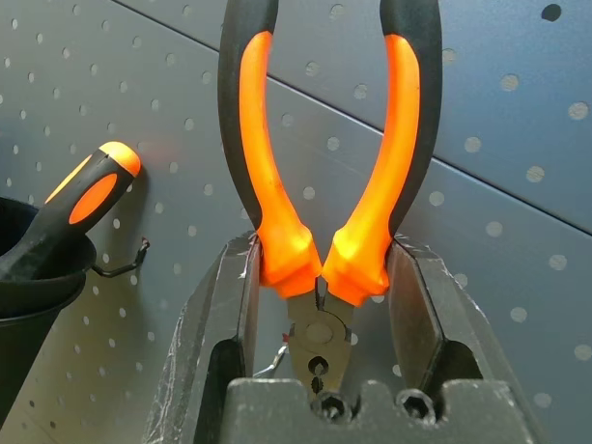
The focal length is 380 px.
- Checking: how far is the point at [400, 175] from my camera right now? Roughly is fine.
- approx. 10 centimetres
- What's the camera depth reading for the pliers at pixel [321, 272]? Roughly is fine.
- approx. 12 centimetres
- I wonder if the point at [276, 279] is further away from the camera than the point at [443, 309].
- yes
- Say the depth of the point at [518, 228]. Roughly is fine.
- approx. 14 centimetres
- Tell me the distance from the viewpoint to the point at [404, 56]. Roughly is fine.
- approx. 9 centimetres
- camera to the point at [128, 294] distance pls
Roughly is fine.
- approx. 22 centimetres
- what depth is the point at [540, 96] at
Roughly is fine.
- approx. 14 centimetres
